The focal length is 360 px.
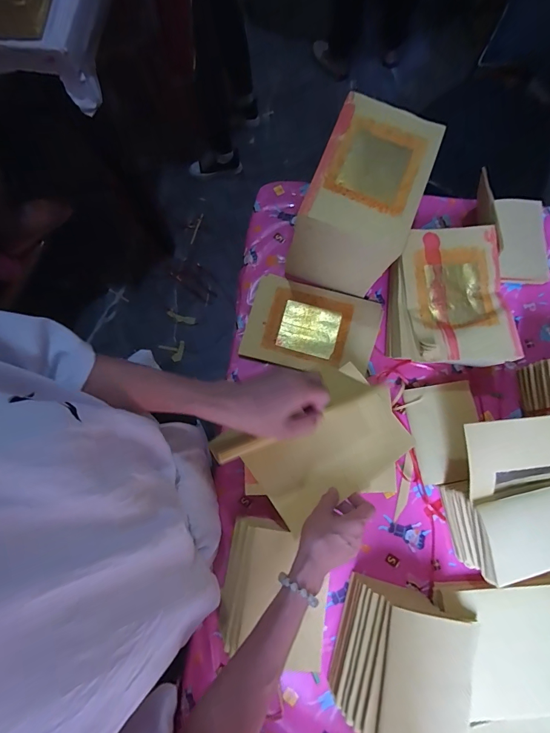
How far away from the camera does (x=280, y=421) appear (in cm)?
37.9

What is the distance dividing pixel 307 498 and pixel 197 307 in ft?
3.632

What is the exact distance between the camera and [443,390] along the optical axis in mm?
615

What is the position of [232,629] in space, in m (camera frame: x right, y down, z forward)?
(-0.057, 0.352, 0.478)

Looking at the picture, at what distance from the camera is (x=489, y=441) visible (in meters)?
0.493

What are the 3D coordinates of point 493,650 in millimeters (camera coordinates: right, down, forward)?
(319, 415, 520)

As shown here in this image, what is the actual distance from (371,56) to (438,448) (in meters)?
1.765

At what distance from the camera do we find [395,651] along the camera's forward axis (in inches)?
18.12

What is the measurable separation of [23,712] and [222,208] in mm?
1616

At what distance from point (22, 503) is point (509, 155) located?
1486mm

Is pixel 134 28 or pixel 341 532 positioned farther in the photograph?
pixel 134 28

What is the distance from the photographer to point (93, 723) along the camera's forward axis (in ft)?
0.637

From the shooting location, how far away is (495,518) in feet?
1.636

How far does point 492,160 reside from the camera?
1.162 m

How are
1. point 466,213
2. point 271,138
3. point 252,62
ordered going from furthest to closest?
point 271,138 > point 252,62 > point 466,213

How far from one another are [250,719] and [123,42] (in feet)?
5.403

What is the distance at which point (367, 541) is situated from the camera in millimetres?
589

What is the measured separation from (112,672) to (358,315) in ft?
1.900

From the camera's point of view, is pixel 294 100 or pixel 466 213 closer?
pixel 466 213

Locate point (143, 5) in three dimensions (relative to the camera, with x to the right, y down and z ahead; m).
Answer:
(-0.409, -1.119, 1.106)

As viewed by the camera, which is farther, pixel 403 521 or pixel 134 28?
pixel 134 28

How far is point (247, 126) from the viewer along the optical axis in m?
1.509

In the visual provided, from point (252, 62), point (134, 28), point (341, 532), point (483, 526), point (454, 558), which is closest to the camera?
point (341, 532)
